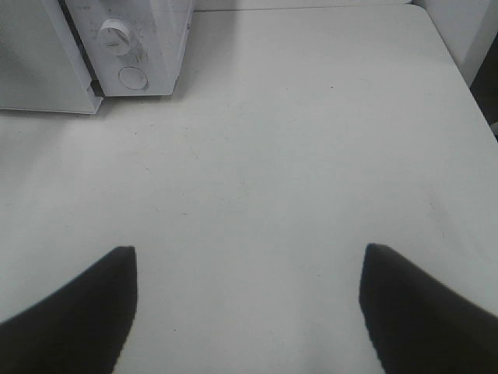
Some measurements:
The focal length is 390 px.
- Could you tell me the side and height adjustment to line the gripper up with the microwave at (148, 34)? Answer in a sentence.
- Jog 4.3 inches left and 2.3 inches up.
